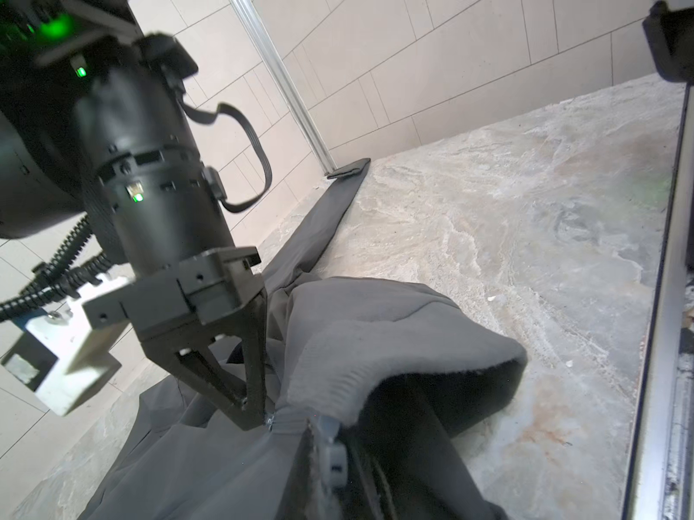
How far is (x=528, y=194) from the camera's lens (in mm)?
367

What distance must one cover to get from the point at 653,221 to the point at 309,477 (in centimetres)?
33.4

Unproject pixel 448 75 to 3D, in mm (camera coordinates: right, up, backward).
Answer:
(202, 349, -628)

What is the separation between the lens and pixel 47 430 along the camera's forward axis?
0.488 m

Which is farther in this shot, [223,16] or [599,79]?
[223,16]

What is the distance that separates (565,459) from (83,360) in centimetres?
30.5

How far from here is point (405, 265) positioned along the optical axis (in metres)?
0.386

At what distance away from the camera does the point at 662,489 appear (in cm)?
15.4

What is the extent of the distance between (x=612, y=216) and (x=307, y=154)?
76.2 centimetres

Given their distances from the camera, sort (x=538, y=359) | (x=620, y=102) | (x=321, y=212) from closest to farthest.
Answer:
(x=538, y=359), (x=620, y=102), (x=321, y=212)

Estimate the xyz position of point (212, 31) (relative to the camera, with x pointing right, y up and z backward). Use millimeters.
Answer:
(-339, 532, -721)

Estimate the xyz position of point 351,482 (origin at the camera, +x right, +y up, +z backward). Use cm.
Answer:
(0.1, -5.1, -6.9)

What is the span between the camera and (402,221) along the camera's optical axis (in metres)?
0.471

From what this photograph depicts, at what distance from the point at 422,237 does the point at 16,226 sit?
0.399 m

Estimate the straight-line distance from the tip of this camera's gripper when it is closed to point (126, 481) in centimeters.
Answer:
31.9

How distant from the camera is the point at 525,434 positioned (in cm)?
19.6

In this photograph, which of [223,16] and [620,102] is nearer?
[620,102]

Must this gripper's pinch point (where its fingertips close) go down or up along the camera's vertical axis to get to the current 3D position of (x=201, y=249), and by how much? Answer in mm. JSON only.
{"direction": "up", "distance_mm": 60}

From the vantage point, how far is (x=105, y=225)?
0.163 meters

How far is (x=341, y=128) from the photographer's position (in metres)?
0.856

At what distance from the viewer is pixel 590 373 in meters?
0.205

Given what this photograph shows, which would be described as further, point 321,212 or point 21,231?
point 321,212

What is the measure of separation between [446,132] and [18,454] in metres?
1.048

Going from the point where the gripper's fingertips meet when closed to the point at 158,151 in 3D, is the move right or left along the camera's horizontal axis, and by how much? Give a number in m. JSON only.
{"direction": "left", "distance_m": 0.093}

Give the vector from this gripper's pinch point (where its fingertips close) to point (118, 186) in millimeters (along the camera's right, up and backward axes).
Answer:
(-112, 92, -54)

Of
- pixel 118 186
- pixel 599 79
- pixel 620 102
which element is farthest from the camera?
pixel 599 79

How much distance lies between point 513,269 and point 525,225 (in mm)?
62
